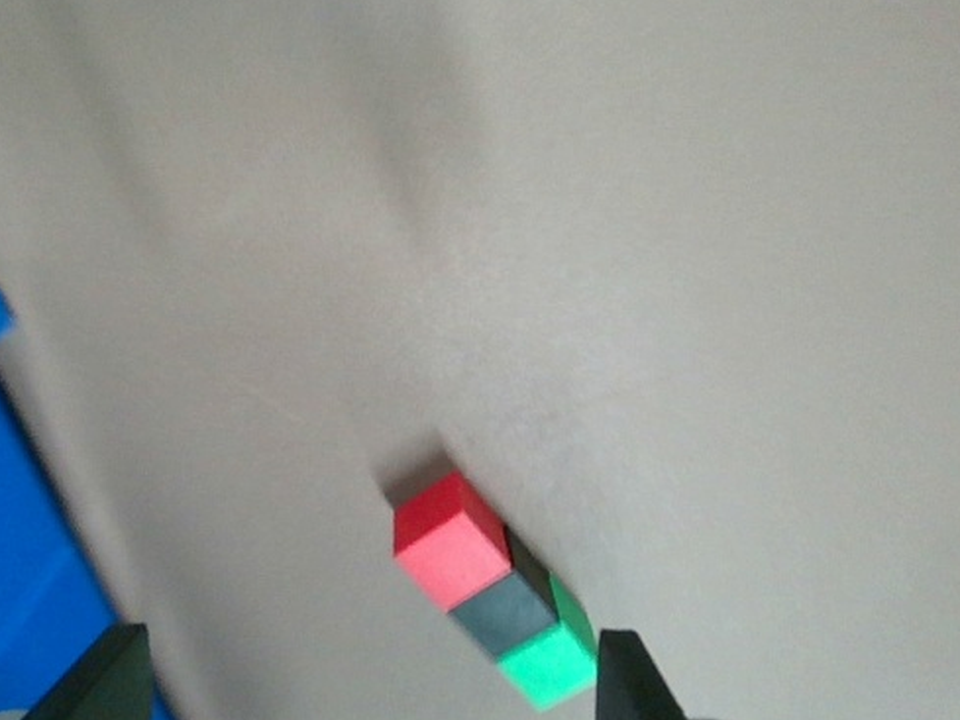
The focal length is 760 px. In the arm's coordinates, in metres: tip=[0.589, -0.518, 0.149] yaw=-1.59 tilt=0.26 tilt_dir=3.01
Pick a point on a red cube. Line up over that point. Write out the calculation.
Red cube: pixel (448, 536)
Where the gripper would land: (407, 411)
Offset right in the image ≈ 0.017 m
Offset up in the image ≈ -0.037 m
Image right, in the arm's axes = (cos(yaw), sin(yaw)) = (cos(-1.59), sin(-1.59)) = (-0.019, -1.000)
Image up, in the arm's axes = (-sin(yaw), cos(yaw)) = (1.000, -0.019)
Move = offset right · image right + offset up · image up = 0.017 · (-0.019, -1.000) + (-0.037) · (1.000, -0.019) = (-0.037, -0.016) m
Goal = tip + move = (0.589, -0.518) + (-0.037, -0.016) = (0.552, -0.534) m
Distance to move = √((-0.037)² + (-0.016)²) = 0.040 m
Lined up before the move (within 0.02 m)? 0.040 ≥ 0.02, so no
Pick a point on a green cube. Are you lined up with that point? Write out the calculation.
Green cube: pixel (548, 666)
Where the gripper would land: (407, 411)
Offset right in the image ≈ 0.057 m
Offset up in the image ≈ -0.099 m
Image right, in the arm's axes = (cos(yaw), sin(yaw)) = (cos(-1.59), sin(-1.59)) = (-0.019, -1.000)
Image up, in the arm's axes = (-sin(yaw), cos(yaw)) = (1.000, -0.019)
Move = offset right · image right + offset up · image up = 0.057 · (-0.019, -1.000) + (-0.099) · (1.000, -0.019) = (-0.100, -0.055) m
Goal = tip + move = (0.589, -0.518) + (-0.100, -0.055) = (0.489, -0.573) m
Distance to move = √((-0.100)² + (-0.055)²) = 0.114 m
Lined up (within 0.02 m)? 0.114 ≥ 0.02, so no
